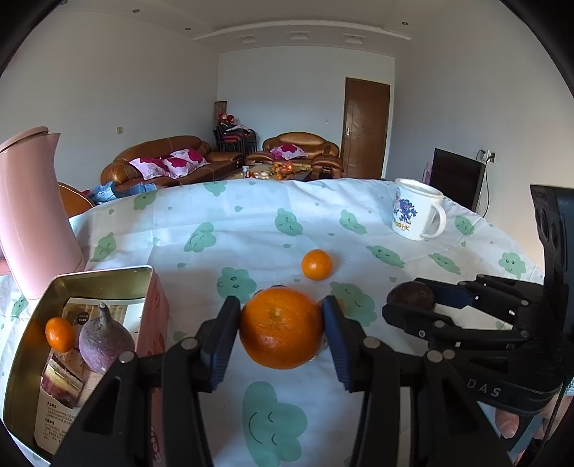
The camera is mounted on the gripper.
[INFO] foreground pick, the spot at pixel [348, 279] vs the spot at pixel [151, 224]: spot at pixel [348, 279]
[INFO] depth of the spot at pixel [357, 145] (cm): 375.7
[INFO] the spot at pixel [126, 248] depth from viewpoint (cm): 28.8
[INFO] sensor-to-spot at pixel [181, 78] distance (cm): 258.7
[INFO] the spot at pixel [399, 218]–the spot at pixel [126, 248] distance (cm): 47.7
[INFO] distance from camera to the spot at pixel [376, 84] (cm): 307.4
